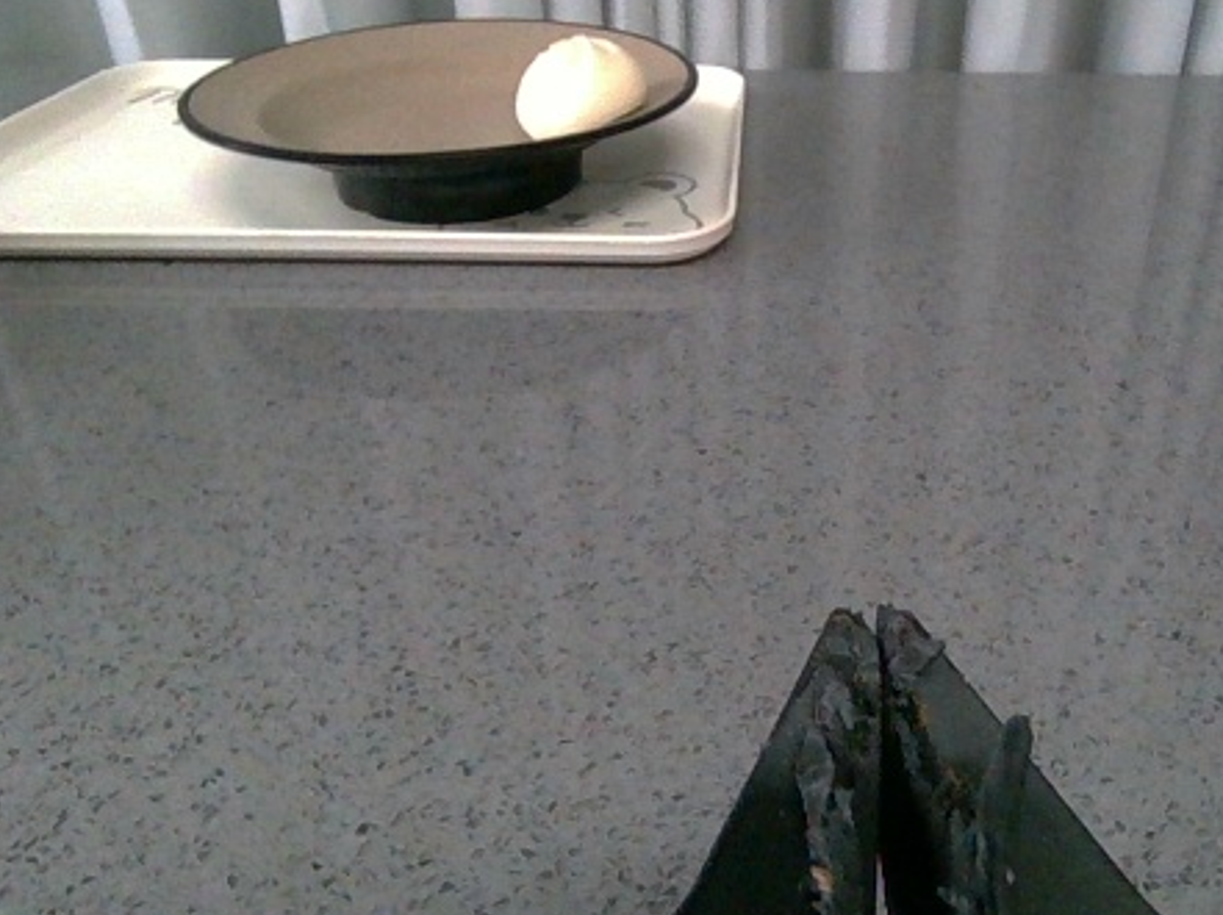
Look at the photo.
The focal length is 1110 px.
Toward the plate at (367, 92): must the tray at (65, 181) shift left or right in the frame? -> Right
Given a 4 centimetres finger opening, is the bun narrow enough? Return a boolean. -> False
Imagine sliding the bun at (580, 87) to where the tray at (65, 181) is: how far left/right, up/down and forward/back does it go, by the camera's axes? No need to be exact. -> 26 centimetres left / 3 centimetres down / 6 centimetres forward
